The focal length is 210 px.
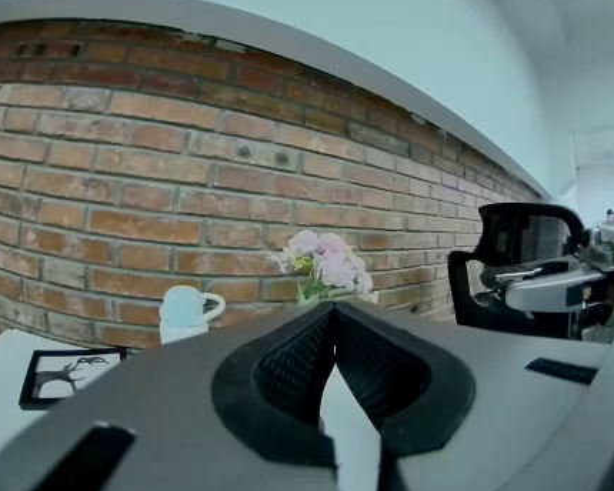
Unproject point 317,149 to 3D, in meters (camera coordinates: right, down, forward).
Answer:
(0.023, -0.225, 0.469)

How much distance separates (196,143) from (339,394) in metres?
0.55

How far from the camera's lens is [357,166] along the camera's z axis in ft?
1.70

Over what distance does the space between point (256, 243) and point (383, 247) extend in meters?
0.35

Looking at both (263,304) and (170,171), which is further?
(263,304)

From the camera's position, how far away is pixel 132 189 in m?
0.35

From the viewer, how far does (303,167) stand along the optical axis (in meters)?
0.47

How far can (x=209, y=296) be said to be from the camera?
1.363 feet

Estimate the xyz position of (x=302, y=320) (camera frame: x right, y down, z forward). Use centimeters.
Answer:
(-0.2, 3.0, 8.8)

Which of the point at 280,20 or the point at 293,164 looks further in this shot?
the point at 293,164

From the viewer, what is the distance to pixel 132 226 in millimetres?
359

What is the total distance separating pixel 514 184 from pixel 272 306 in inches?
62.36

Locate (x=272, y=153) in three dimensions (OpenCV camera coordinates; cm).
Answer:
(-7.9, -19.5, 43.3)

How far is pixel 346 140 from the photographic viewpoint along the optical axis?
0.49 metres

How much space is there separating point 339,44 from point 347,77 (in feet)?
0.37

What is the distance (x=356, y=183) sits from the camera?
0.53 meters

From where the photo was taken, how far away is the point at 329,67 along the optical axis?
0.38m

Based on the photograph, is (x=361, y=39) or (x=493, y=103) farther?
(x=493, y=103)

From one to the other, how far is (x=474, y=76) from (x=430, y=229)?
1.921 ft

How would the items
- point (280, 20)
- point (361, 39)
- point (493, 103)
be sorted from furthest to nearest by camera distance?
point (493, 103), point (361, 39), point (280, 20)

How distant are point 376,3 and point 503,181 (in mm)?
1175

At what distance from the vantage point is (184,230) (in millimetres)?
398

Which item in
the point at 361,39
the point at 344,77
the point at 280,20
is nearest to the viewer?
the point at 280,20
